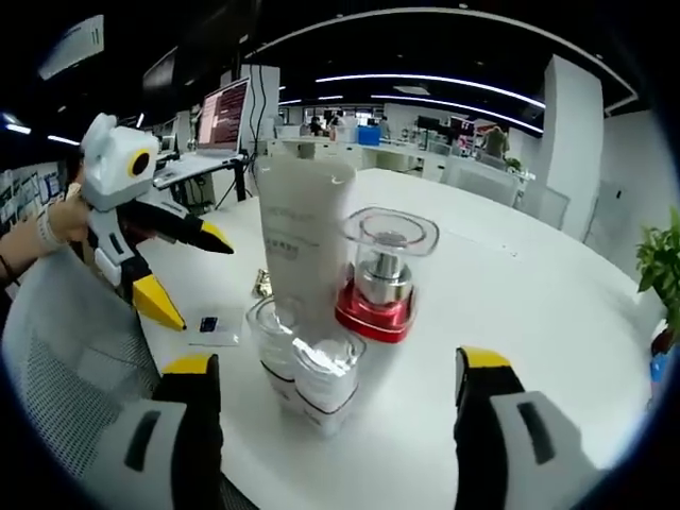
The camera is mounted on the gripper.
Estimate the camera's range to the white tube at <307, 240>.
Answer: Approximately 104 millimeters.
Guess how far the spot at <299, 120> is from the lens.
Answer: Approximately 4852 millimeters.
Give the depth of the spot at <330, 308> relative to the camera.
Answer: Approximately 108 millimeters.
